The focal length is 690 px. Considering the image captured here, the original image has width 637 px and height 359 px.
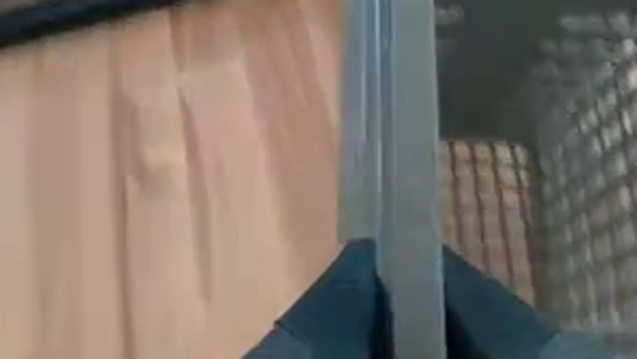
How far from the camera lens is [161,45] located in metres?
0.450

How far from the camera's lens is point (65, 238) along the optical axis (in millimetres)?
391

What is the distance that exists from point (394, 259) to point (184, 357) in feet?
0.939

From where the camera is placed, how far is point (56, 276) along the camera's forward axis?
380 mm

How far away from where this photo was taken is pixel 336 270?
91mm

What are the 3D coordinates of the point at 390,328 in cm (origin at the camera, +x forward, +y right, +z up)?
(8.0, 0.8, -1.7)

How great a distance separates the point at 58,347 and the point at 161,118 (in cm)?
14.2

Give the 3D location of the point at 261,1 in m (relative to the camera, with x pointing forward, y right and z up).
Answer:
(0.454, -0.037, 0.118)

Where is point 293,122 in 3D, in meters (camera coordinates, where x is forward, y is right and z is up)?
(0.405, -0.014, 0.033)

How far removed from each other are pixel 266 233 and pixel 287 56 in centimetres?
11.9

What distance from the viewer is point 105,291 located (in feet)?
1.219

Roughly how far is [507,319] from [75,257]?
0.345 meters

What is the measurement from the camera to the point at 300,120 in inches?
15.91

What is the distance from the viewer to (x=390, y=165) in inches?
3.52

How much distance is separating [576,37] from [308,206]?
193 millimetres

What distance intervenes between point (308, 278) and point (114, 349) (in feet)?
0.343

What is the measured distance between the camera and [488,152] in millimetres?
266

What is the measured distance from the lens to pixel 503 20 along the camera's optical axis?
8.19 inches
